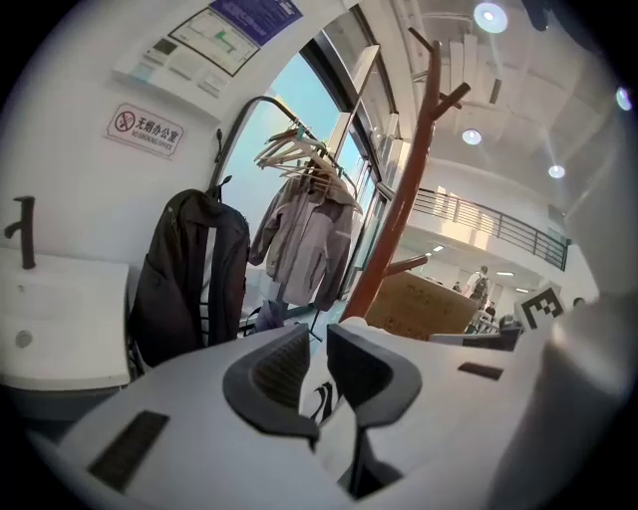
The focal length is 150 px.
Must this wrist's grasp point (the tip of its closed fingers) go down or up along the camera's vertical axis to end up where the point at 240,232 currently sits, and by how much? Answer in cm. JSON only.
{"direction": "up", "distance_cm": 11.4}

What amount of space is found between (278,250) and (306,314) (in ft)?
4.55

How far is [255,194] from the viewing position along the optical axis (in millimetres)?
857

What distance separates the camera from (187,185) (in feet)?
1.23

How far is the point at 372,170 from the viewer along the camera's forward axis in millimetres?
2252

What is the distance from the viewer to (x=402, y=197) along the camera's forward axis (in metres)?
0.20

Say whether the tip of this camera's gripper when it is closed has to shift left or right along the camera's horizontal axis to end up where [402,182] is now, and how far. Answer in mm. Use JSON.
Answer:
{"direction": "right", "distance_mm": 122}

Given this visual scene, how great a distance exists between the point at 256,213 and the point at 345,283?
2492mm

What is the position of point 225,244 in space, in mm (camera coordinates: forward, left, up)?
(395, 266, 21)

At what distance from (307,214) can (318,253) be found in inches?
9.31

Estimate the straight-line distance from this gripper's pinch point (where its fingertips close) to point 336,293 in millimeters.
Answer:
813

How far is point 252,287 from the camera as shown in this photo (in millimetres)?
1539

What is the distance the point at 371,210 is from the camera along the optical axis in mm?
2804

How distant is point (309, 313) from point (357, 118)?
258.6 centimetres

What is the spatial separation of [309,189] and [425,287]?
68.0cm

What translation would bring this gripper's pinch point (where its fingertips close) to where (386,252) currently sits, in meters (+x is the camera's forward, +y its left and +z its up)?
(0.098, -0.093, 0.052)

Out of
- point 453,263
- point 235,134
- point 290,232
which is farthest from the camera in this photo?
point 453,263

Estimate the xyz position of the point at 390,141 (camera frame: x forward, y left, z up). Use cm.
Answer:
(279.7, -167.4, 253.8)

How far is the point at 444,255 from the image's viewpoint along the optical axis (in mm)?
3836

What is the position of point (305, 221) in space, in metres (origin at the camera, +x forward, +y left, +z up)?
(0.855, 0.070, 0.175)

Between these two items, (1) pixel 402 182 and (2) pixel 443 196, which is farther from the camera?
(2) pixel 443 196

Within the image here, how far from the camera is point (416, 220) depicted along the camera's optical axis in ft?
13.48

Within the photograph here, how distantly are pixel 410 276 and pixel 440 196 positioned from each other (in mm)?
5139

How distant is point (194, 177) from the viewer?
38.2 cm

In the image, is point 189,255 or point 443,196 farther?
point 443,196

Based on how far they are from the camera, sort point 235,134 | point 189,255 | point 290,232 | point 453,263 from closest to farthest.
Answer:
1. point 189,255
2. point 235,134
3. point 290,232
4. point 453,263

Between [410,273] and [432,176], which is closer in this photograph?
[410,273]
